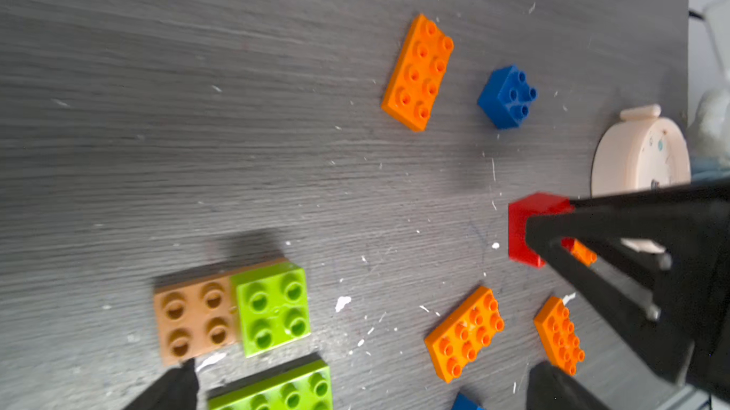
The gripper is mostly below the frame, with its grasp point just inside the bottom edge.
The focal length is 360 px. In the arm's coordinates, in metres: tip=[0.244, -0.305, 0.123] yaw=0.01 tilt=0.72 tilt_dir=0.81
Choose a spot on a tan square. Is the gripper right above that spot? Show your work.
Tan square: at (196, 318)
Spot straight below the gripper: (265, 311)
Gap right in the picture ≈ -0.025 m
Gap up in the picture ≈ -0.004 m
Picture right, in the arm's axes = (cos(yaw), sin(yaw)) = (cos(0.01), sin(0.01)) = (1.000, 0.010)
Picture up, in the arm's axes = (-sin(yaw), cos(yaw)) = (-0.010, 1.000)
Move = gap right × picture right + gap up × picture up = -0.025 × (1.000, 0.010) + (-0.004) × (-0.010, 1.000) = (-0.025, -0.004) m
Target = tip + move = (0.244, -0.305) + (-0.025, -0.004) = (0.219, -0.309) m
Length of the move = √((-0.025)² + (-0.004)²) = 0.025 m
Lined up (within 0.02 m)? 0.025 ≥ 0.02, so no
